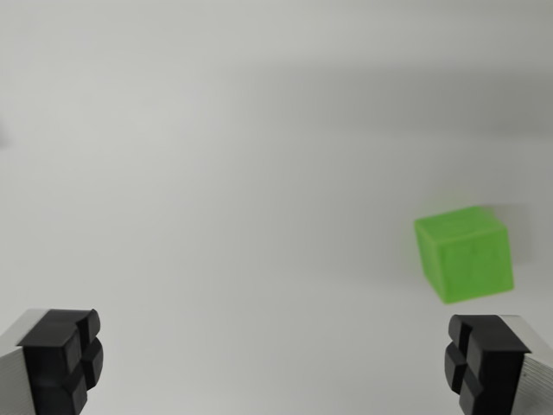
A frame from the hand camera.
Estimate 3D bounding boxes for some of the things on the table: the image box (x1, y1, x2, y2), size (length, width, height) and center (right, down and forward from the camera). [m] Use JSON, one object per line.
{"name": "green cube", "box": [415, 207, 513, 303], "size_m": [0.056, 0.051, 0.061], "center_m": [0.143, 0.034, 0.345]}

